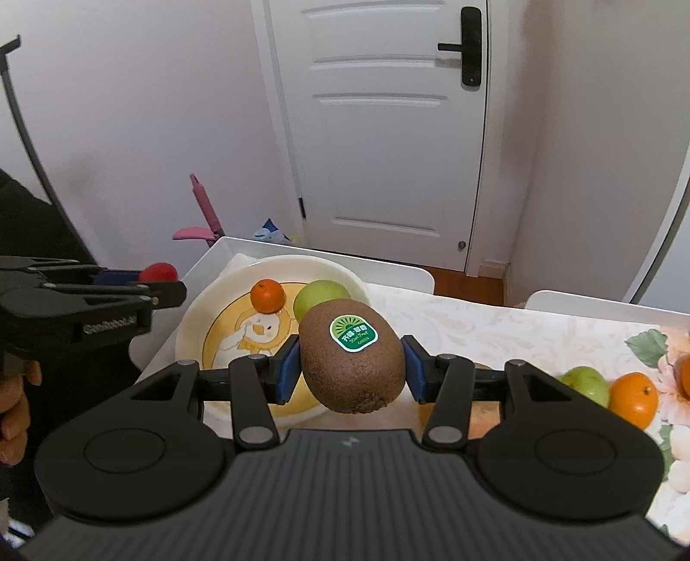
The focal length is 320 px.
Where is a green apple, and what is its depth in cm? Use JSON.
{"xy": [319, 291], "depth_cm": 28.8}
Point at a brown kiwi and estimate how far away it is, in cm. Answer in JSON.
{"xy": [362, 380], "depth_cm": 11.3}
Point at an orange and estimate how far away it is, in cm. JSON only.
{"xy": [267, 294], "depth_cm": 32.2}
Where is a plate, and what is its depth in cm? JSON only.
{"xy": [221, 328], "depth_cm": 32.2}
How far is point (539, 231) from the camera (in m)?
0.85
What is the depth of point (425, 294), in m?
0.34
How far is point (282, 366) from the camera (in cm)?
10.7
